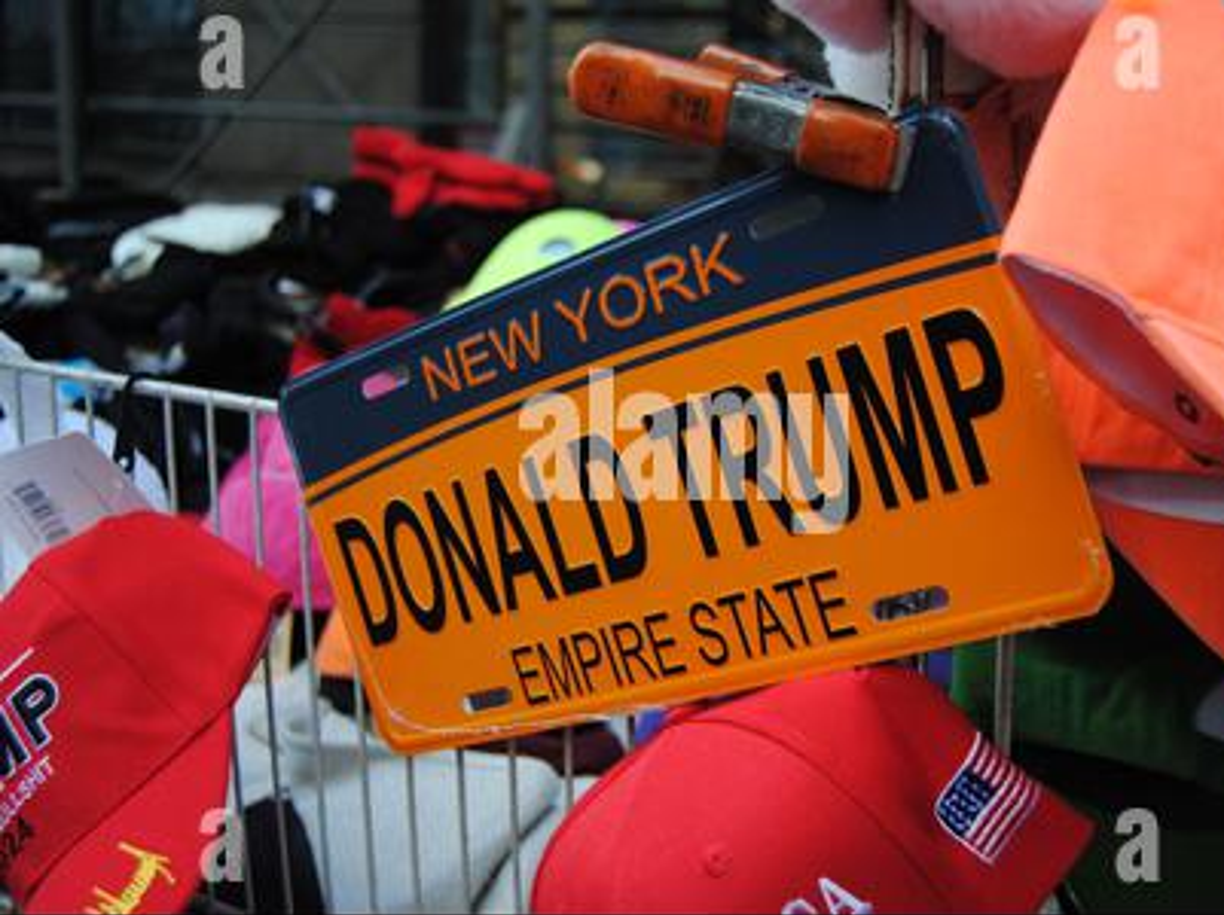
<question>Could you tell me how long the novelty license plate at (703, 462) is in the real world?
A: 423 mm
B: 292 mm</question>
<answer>B</answer>
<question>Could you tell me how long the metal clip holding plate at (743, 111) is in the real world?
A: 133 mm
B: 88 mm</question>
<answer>A</answer>
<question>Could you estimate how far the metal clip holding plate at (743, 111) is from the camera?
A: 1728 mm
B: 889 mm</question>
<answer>B</answer>
